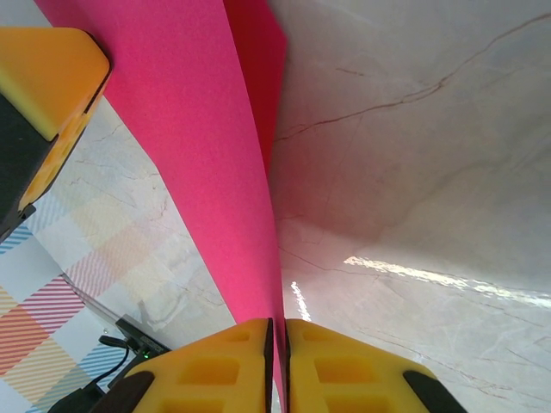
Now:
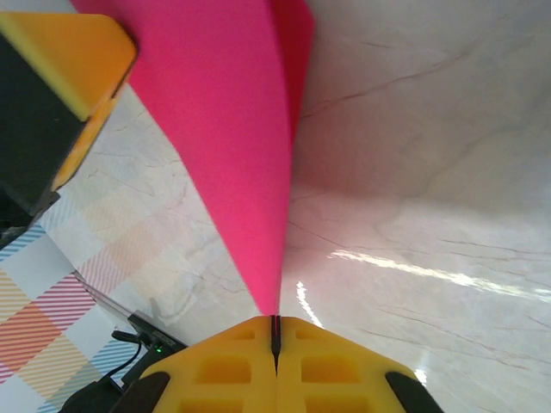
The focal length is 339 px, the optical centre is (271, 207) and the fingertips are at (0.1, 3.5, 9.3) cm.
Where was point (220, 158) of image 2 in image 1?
[198, 175]
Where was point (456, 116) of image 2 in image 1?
[433, 148]
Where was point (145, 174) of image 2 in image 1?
[125, 185]
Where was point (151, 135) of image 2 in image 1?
[129, 148]
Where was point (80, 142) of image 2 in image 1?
[49, 160]
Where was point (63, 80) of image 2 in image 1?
[25, 97]
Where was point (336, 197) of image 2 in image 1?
[315, 220]
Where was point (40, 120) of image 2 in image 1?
[1, 139]
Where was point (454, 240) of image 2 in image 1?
[433, 270]
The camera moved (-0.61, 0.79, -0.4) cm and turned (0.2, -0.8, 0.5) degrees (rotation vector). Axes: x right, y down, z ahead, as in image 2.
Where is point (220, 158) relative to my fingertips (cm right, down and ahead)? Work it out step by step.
Same point in image 1: (198, 175)
Lens distortion: small
Without the rotation = (198, 175) rotated by (-0.2, 0.8, -0.5) degrees = (203, 177)
Shift in y = 177 - 158 = 19 px
Pixels from centre = 177 - 207 = -30 px
Depth = (focal length * move down - pixels from centre * move ahead) / shift = (339 * 0.79 - (-30) * (-0.4)) / 19 = (267.81 - 12) / 19 = 255.81 / 19 = 13.5 cm
Right of the camera = (x - centre x) * depth / focal length = (220 - 271) * 13.5 / 339 = -2.0 cm
Down from the camera = (y - centre y) * depth / focal length = (158 - 207) * 13.5 / 339 = -2.0 cm
Offset = (right, down, depth) - fingertips = (-2.0, -2.0, 13.5) - (0.1, 3.5, 9.3) = (-2.1, -5.5, 4.2) cm
Is that point where the fingertips would close? no
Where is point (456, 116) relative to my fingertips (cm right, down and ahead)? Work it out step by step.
Same point in image 1: (433, 148)
Lens distortion: small
Without the rotation = (433, 148) rotated by (-0.2, 0.8, -0.5) degrees = (438, 147)
Shift in y = 147 - 116 = 31 px
Pixels from centre = 147 - 207 = -60 px
Depth = (focal length * move down - pixels from centre * move ahead) / shift = (339 * 0.79 - (-60) * (-0.4)) / 31 = (267.81 - 24) / 31 = 243.81 / 31 = 7.9 cm
Right of the camera = (x - centre x) * depth / focal length = (456 - 271) * 7.9 / 339 = 4.3 cm
Down from the camera = (y - centre y) * depth / focal length = (116 - 207) * 7.9 / 339 = -2.1 cm
Offset = (right, down, depth) - fingertips = (4.3, -2.1, 7.9) - (0.1, 3.5, 9.3) = (4.2, -5.6, -1.4) cm
Is that point where the fingertips would close? no
